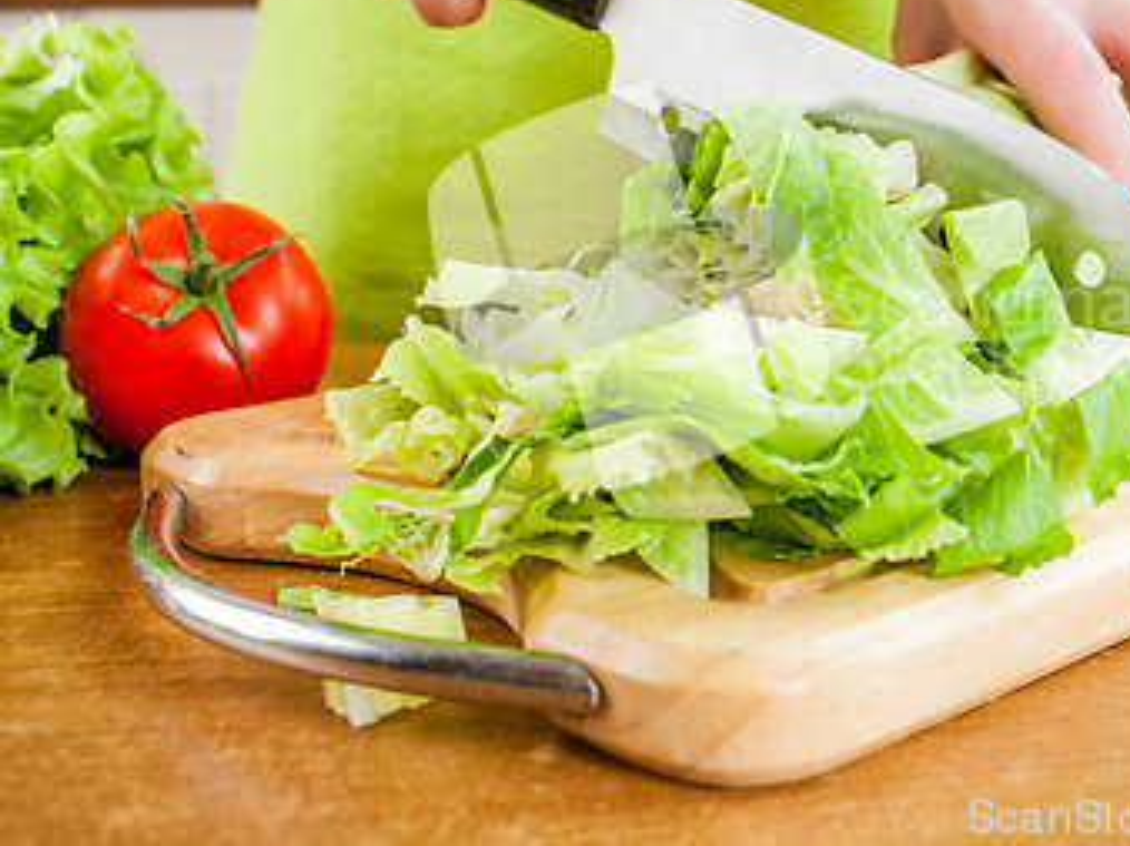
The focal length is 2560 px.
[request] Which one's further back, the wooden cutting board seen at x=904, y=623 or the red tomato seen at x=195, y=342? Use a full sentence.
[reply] Out of the wooden cutting board seen at x=904, y=623 and the red tomato seen at x=195, y=342, the one further from the camera is the red tomato.
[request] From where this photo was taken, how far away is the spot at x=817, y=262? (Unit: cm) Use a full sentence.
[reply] Measured from the camera, the spot at x=817, y=262 is 61.8 cm away.
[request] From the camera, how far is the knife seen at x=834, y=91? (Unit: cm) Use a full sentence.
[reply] Measured from the camera, the knife seen at x=834, y=91 is 67.0 cm away.
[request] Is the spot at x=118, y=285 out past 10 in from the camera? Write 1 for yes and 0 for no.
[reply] 1
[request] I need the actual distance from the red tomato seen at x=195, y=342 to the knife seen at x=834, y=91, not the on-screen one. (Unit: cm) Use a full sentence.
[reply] From the red tomato seen at x=195, y=342 to the knife seen at x=834, y=91 it is 21.3 cm.
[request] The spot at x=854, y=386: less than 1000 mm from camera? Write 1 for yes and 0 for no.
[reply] 1
